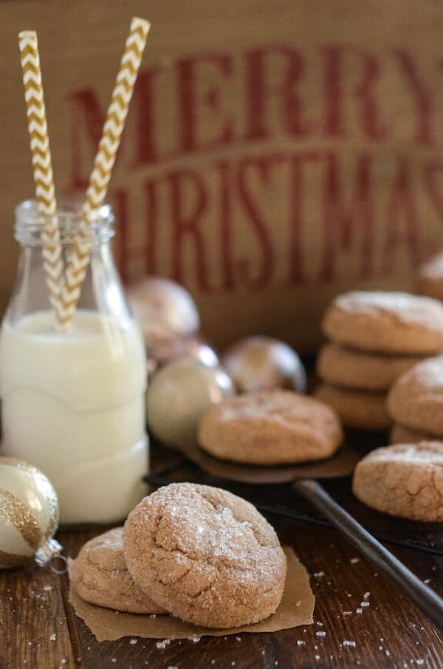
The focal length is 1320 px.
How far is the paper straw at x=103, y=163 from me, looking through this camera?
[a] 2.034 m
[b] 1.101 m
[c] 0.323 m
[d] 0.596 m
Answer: d
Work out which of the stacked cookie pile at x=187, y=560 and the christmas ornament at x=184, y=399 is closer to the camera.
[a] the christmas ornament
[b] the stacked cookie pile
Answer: b
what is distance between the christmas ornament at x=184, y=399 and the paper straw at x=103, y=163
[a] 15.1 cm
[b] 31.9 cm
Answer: a
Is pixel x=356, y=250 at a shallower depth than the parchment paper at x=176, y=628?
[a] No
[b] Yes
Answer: a
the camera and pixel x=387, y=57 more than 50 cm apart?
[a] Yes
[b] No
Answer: a
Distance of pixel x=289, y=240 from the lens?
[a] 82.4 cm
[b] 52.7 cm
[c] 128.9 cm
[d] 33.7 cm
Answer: a
